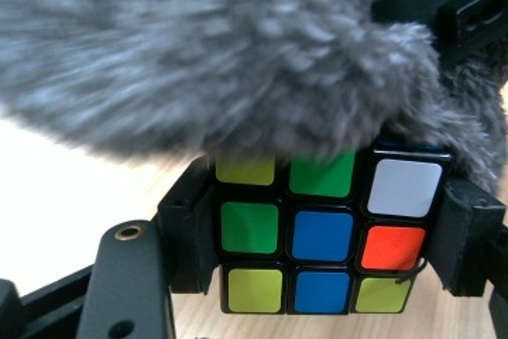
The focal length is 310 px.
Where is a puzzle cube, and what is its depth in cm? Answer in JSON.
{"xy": [323, 236], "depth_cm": 8.3}
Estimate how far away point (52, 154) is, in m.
0.282
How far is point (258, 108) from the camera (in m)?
0.070
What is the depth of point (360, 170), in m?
0.076
